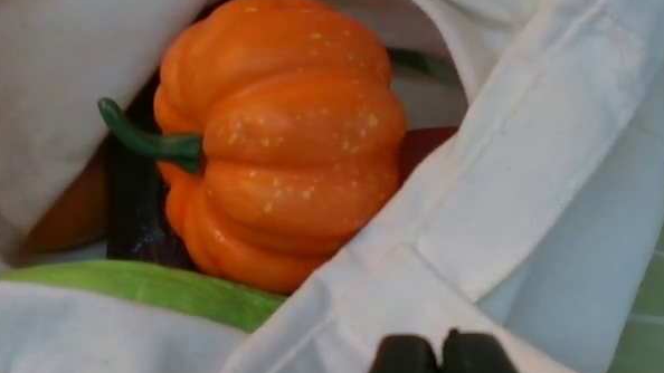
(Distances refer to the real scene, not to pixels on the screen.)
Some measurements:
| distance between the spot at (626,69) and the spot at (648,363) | 188 mm |
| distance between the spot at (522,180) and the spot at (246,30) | 127 mm |
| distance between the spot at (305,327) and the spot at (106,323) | 37 mm |
